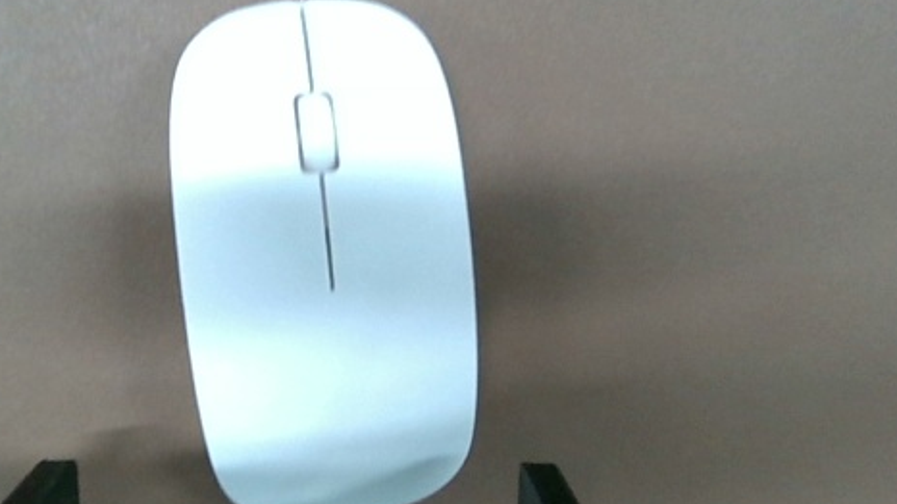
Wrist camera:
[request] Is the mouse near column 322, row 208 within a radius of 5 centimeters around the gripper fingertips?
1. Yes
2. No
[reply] 2
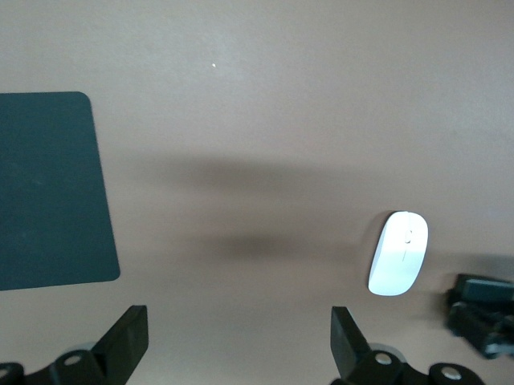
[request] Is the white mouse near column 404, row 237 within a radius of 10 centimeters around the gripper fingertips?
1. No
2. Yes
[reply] 1
